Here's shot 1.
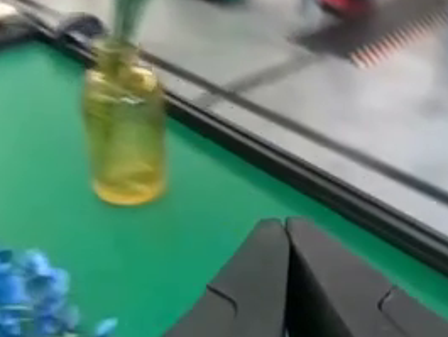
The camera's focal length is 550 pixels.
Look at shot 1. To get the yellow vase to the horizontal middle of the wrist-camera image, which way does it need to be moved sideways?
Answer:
Right
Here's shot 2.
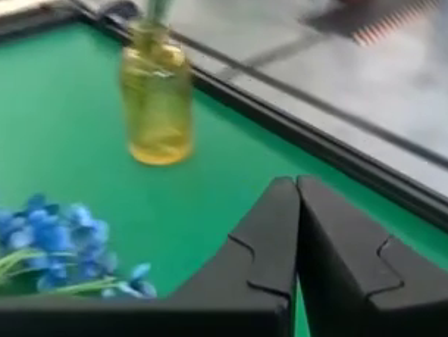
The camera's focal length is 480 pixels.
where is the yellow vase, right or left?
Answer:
Left
